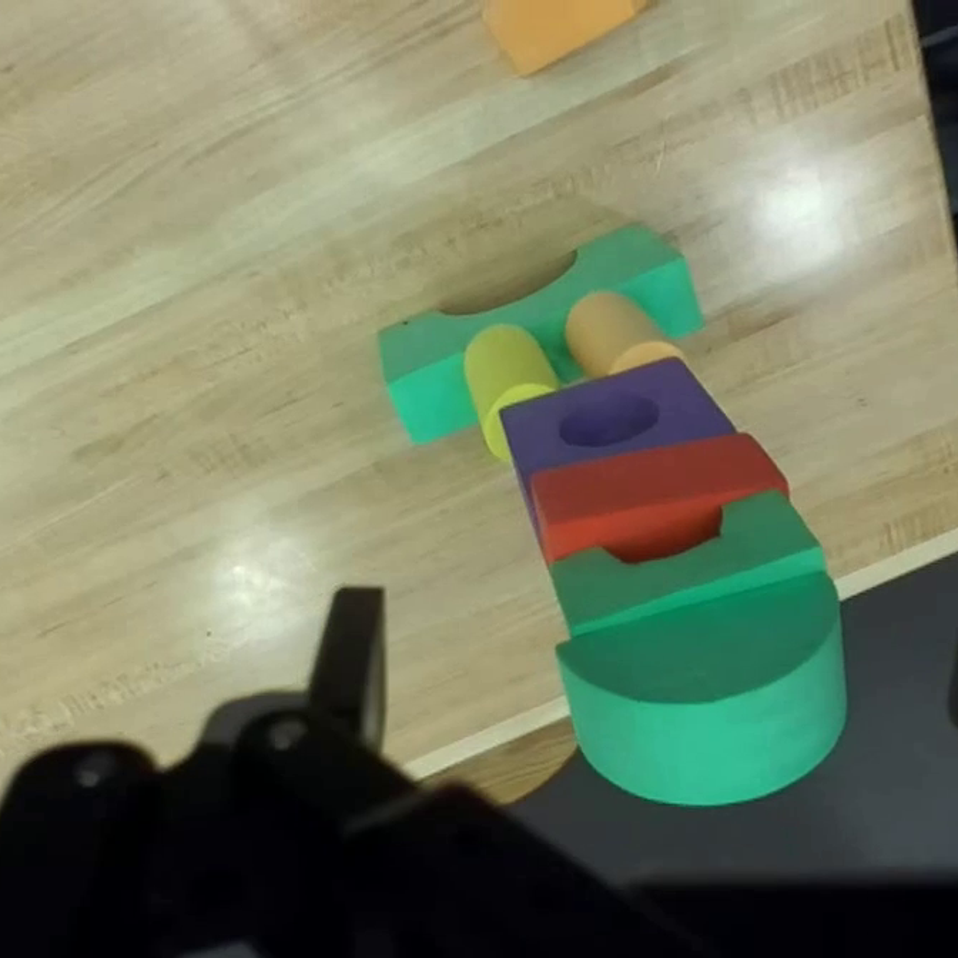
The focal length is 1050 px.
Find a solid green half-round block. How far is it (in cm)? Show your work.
Location: (704, 686)
Edges: (578, 739), (844, 669)
Apparent size = √((844 − 578)² + (739 − 669)²) = 275 px
Real size ≈ 7.7 cm
Distance from the camera = focal length × real size / apparent size = 1050 × 7.7 / 275 = 29.4 cm
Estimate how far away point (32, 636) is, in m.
0.638
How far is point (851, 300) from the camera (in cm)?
60.5
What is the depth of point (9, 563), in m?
0.612
